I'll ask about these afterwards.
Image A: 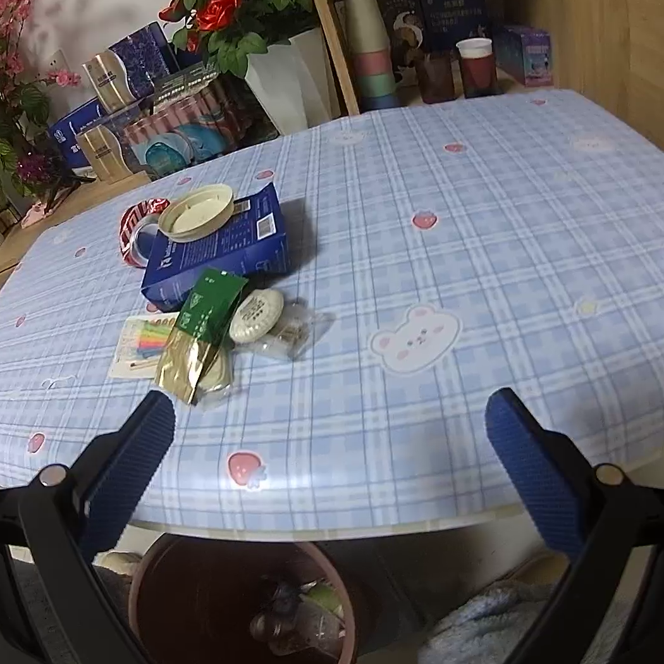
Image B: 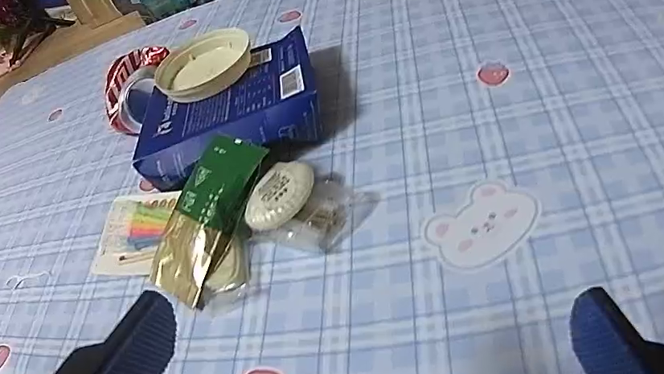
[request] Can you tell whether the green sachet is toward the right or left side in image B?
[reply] left
